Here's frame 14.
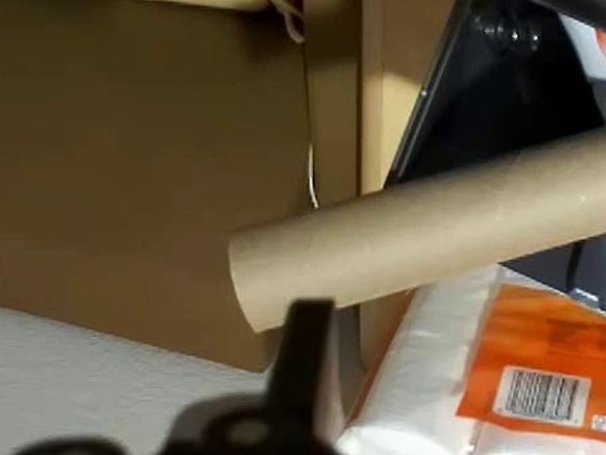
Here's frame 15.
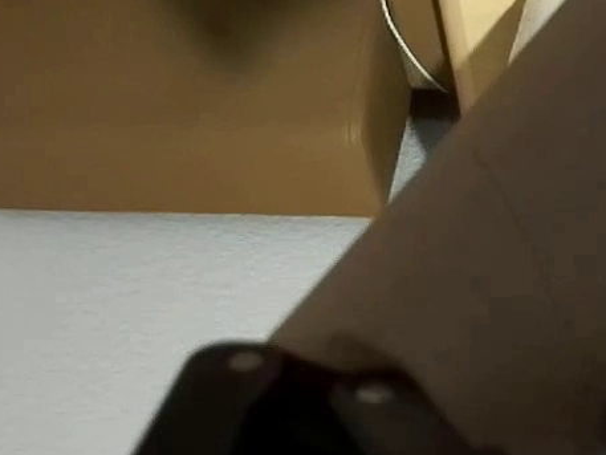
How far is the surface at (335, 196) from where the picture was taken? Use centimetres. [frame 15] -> 102.8 cm
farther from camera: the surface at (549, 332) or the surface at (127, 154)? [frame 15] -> the surface at (127, 154)
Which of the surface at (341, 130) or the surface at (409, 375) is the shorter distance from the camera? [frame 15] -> the surface at (409, 375)
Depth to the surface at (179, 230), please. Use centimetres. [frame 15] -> 114.2 cm
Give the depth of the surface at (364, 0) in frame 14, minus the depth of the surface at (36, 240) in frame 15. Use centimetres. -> -35.9 cm
